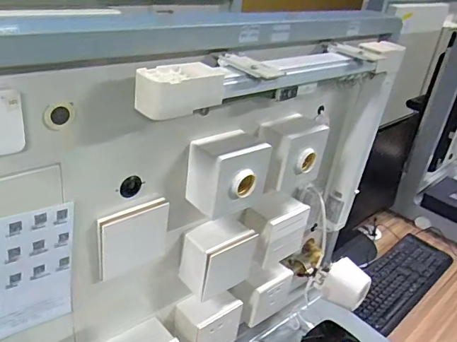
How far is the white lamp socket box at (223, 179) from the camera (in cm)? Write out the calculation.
Edge pixels: (227, 132), (227, 215)
Real size: about 10.4 cm
Apparent size = 215 - 132 = 83 px
Focal length: about 430 px
Depth = focal length * real size / apparent size = 430 * 10.4 / 83 = 53.9 cm
